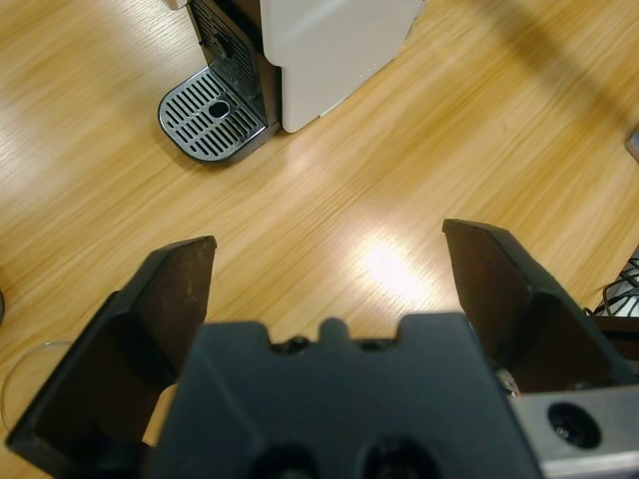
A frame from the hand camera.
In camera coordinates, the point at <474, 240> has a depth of 10.0 cm.
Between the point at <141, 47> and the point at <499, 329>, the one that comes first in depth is the point at <499, 329>.
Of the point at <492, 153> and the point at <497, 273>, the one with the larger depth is the point at <492, 153>.
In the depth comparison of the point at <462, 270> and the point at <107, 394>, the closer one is the point at <107, 394>.
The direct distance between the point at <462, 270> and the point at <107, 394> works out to 11.2 cm.
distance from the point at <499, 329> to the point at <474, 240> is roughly 3.1 cm
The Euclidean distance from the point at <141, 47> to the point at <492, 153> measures 40.4 cm.
